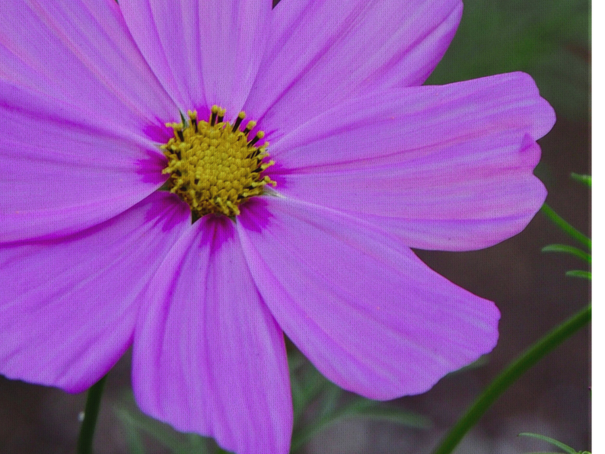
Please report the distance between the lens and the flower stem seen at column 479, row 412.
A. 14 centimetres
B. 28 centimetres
A
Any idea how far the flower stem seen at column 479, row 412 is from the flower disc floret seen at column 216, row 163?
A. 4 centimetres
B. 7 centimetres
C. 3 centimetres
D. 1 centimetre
A
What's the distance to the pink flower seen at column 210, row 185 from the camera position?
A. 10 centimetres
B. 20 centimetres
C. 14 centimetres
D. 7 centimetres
C
